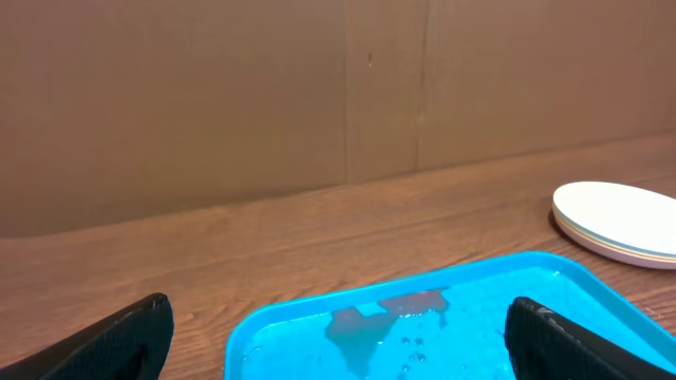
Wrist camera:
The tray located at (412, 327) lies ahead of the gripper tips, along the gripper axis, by 188 millimetres.
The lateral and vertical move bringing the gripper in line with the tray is 78 millimetres right and 214 millimetres down.
